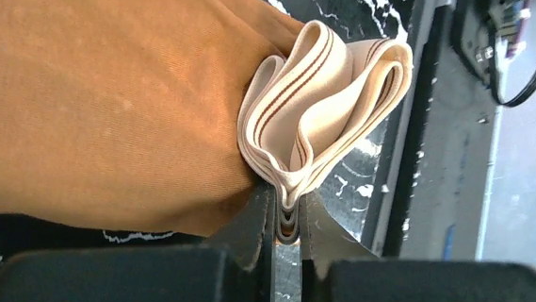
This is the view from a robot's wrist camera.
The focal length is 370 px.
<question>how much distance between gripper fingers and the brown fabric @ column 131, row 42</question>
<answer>That's about 8.1 centimeters.</answer>
